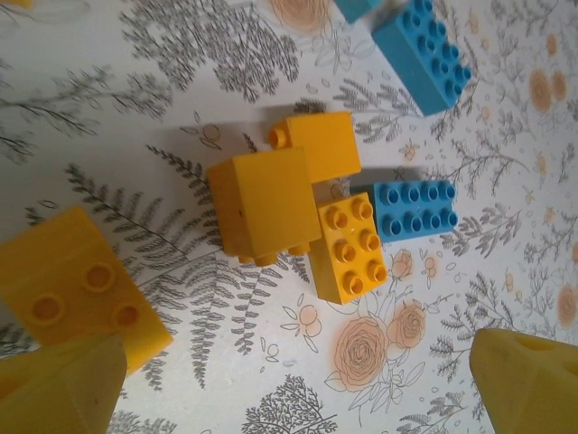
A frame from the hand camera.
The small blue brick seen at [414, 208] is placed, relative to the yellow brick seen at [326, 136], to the right in this shot.
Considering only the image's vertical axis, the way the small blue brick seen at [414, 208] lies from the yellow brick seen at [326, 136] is down.
